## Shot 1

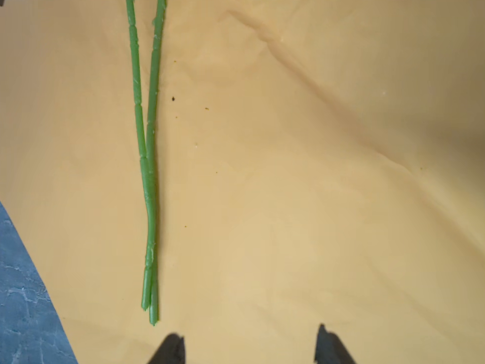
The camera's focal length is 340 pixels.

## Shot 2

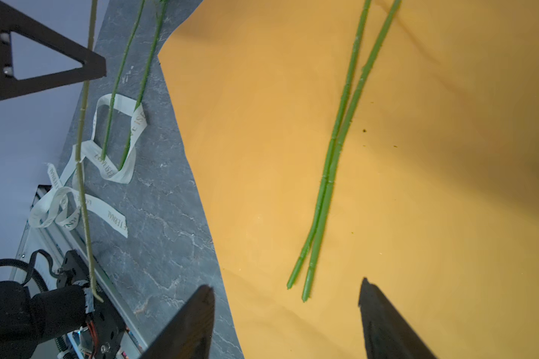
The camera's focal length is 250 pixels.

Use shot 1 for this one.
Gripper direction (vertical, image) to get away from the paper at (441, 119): down.
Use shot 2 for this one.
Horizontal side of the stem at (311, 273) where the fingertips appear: left
